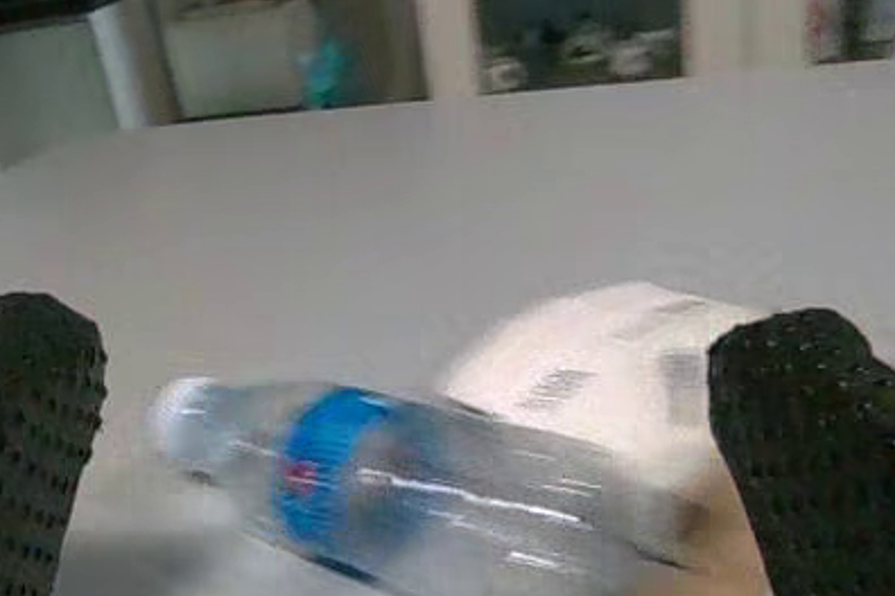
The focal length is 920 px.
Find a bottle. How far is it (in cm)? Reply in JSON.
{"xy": [487, 520], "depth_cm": 23.3}
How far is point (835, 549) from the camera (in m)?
0.079
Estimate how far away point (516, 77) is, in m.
1.072
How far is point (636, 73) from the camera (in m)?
1.032
